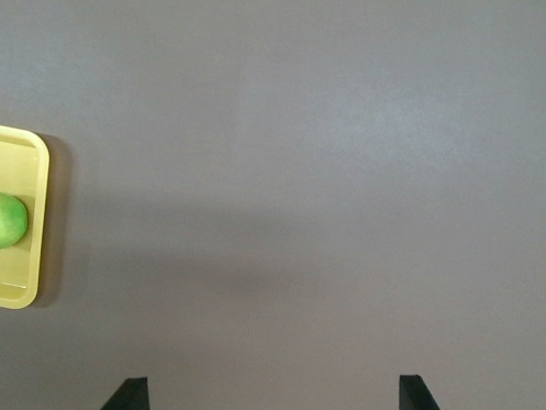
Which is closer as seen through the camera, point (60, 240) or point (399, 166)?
point (399, 166)

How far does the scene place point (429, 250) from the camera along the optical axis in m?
0.607

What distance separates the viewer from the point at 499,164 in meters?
0.585

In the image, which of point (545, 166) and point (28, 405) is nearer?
point (545, 166)

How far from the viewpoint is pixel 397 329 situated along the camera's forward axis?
2.046ft

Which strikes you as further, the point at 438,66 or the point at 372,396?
the point at 372,396

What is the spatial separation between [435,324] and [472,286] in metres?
0.080

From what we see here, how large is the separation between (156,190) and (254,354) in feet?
0.947

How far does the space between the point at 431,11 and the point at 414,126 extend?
6.08 inches

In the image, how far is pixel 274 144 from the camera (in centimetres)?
61.4

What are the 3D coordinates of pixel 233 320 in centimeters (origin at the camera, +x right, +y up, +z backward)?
(-6.0, -17.7, -64.7)

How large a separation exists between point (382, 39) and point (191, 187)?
1.113ft

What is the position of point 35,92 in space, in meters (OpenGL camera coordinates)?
(-0.339, 0.160, -0.640)

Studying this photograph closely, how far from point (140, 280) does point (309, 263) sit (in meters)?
0.259

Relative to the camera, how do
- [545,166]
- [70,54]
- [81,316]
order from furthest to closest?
[81,316]
[70,54]
[545,166]

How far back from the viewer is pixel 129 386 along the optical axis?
0.142 meters

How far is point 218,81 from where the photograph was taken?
613 mm

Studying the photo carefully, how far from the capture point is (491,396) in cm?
62.0

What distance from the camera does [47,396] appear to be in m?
0.691

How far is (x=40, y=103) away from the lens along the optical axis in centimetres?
64.1

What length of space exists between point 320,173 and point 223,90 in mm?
179

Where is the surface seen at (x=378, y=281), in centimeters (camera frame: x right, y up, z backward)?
(15.7, -11.5, -61.9)

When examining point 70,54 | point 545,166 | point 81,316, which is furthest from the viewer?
point 81,316
